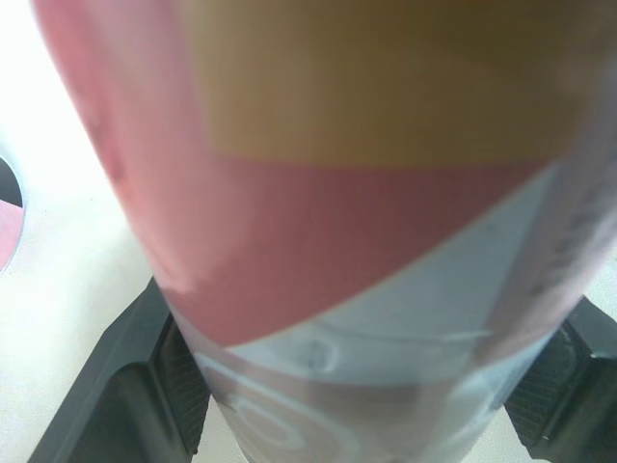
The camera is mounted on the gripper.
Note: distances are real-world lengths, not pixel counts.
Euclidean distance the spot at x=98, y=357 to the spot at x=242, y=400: 2.4cm
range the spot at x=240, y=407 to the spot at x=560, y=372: 5.4cm
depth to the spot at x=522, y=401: 6.8cm
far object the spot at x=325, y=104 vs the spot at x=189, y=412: the spot at x=189, y=412
